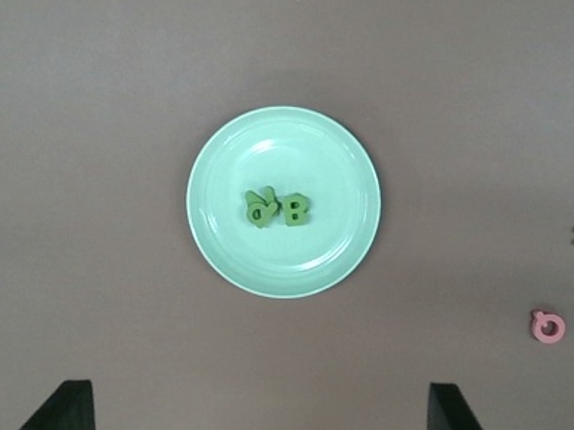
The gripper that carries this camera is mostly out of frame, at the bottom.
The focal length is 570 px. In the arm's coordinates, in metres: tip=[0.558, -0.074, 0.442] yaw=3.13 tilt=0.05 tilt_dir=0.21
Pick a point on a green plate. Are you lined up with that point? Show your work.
Green plate: at (289, 149)
Spot straight below the gripper: (305, 220)
Offset right in the picture: about -0.016 m
Offset up in the picture: about 0.073 m
Picture right, in the arm's axes = (cos(yaw), sin(yaw)) = (cos(3.13), sin(3.13)) = (-1.000, 0.012)
Picture up, in the arm's axes = (-sin(yaw), cos(yaw)) = (-0.012, -1.000)
Move = offset right * picture right + offset up * picture up = -0.016 * (-1.000, 0.012) + 0.073 * (-0.012, -1.000) = (0.015, -0.073) m
Target = tip + move = (0.558, -0.074) + (0.015, -0.073) = (0.573, -0.147) m
Distance to move = sqrt(0.015^2 + (-0.073)^2) = 0.075 m
Lined up (within 0.02 m)? 0.075 >= 0.02, so no
